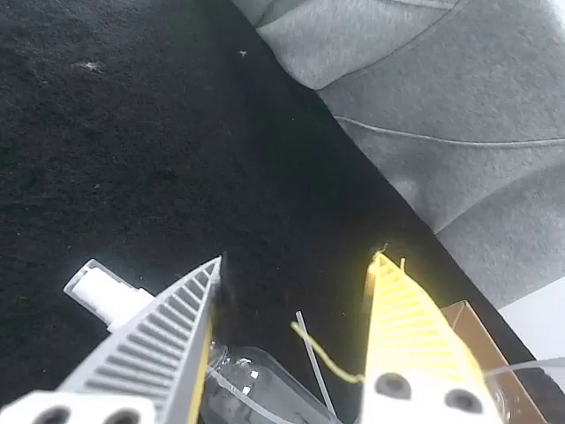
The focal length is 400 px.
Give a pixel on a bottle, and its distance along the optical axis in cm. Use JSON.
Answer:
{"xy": [256, 379], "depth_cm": 18.1}

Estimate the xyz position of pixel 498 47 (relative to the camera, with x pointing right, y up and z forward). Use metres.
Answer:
(0.173, 0.123, 0.310)

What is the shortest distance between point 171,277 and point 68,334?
0.188 ft

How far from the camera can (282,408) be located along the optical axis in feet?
0.594

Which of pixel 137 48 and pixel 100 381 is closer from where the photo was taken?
pixel 100 381

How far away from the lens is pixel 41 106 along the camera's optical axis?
21.5 centimetres

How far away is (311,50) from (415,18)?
9.7cm

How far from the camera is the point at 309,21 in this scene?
367 mm

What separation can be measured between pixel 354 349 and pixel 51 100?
247 millimetres

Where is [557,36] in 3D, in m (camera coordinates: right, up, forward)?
(0.203, 0.122, 0.286)

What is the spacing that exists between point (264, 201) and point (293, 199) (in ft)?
0.110

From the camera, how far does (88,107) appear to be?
0.234 metres

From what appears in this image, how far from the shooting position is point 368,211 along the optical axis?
390mm

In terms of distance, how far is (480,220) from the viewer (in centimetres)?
44.5

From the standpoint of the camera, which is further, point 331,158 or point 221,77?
point 331,158

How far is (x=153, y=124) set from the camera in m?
0.261

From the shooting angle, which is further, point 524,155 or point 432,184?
point 432,184

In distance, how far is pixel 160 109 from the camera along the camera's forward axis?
27.2cm
